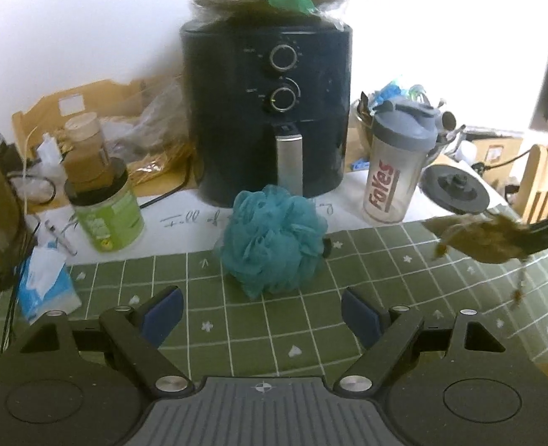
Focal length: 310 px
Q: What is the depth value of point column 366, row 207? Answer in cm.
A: about 45.3 cm
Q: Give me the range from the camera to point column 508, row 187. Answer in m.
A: about 0.780 m
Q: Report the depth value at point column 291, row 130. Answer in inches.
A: about 14.3 in
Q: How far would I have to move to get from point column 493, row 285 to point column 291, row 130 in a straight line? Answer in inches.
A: about 14.2 in
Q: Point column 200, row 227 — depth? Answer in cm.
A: about 45.2 cm
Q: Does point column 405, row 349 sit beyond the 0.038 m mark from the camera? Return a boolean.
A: true
